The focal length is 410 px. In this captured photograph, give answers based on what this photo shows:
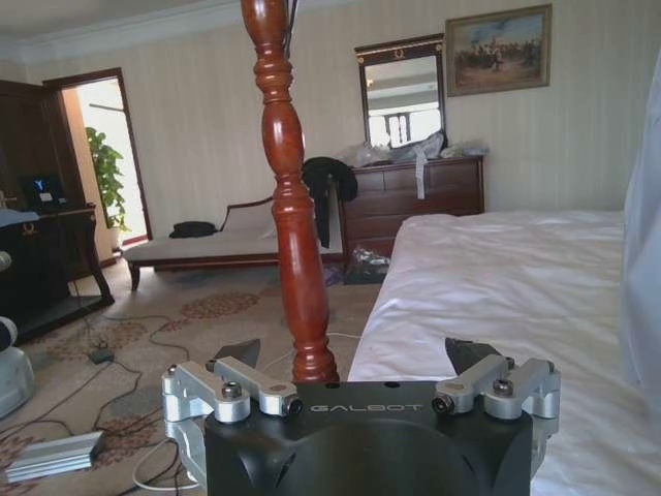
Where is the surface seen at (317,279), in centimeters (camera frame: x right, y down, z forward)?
(-3.0, 5.4, 84.0)

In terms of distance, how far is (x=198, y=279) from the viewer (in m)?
3.85

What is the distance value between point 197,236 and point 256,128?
1187 mm

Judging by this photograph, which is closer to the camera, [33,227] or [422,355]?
[422,355]

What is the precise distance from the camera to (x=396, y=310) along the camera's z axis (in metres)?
0.77

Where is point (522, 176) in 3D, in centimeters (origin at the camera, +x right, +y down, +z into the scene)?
(165.2, -67.2, 352.9)

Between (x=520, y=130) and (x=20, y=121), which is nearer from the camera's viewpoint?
(x=520, y=130)

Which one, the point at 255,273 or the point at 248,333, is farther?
the point at 255,273

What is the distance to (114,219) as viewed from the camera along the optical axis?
5.54 meters

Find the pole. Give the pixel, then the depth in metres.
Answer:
(294, 228), 0.812 metres

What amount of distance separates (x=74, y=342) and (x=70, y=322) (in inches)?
19.94

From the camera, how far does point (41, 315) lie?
292.0cm

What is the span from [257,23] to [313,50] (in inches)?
128.12

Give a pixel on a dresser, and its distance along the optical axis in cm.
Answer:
(413, 202), 327.8 cm

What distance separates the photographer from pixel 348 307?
2676mm

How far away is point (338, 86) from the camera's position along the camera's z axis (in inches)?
144.59

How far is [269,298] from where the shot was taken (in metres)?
3.05

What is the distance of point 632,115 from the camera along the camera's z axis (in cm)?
326.1

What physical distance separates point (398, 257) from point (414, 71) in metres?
2.80
